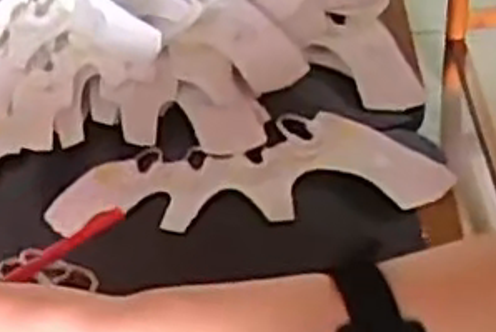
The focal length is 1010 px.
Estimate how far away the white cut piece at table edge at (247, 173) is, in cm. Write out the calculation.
Edges: (44, 217), (453, 175)
Physical size ≈ 24.1 cm
Apparent size = √((453 − 44)² + (217 − 175)²) = 411 px
Distance from the camera = focal length × physical size ÷ apparent size = 1010 × 24.1 ÷ 411 = 59.2 cm
